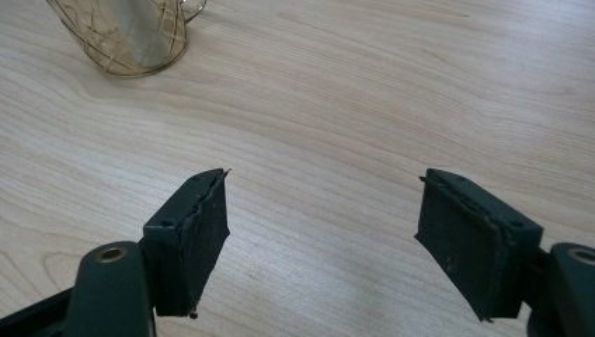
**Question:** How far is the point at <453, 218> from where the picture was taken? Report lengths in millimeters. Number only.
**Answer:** 82

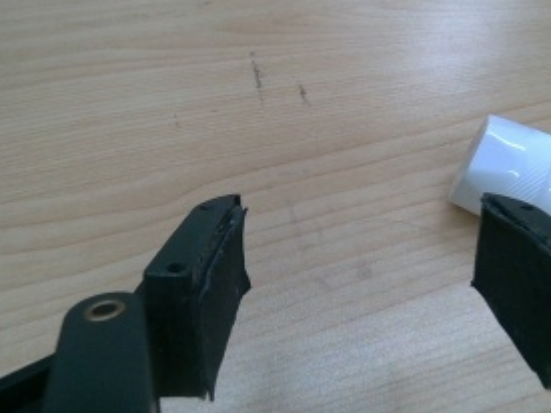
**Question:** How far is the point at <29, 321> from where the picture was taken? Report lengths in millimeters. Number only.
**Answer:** 164

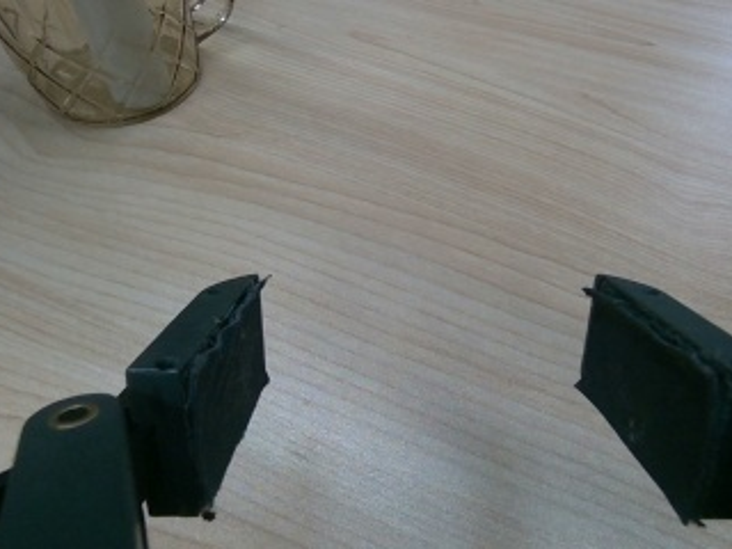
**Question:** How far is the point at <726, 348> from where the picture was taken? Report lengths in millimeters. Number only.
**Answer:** 68

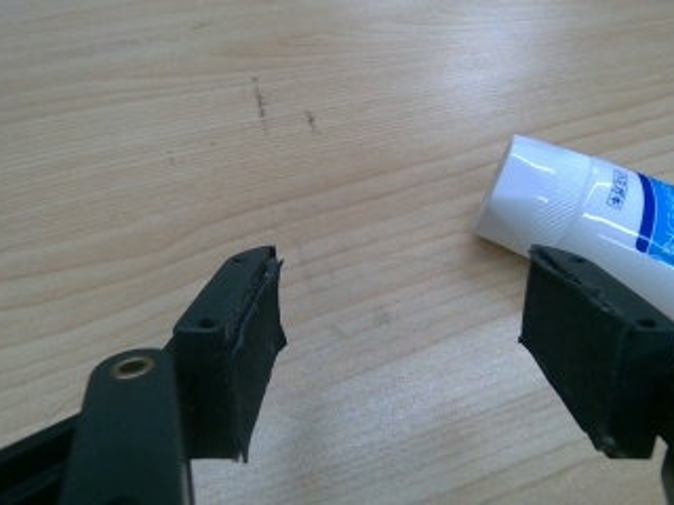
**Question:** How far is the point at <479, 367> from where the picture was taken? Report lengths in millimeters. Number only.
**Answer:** 146

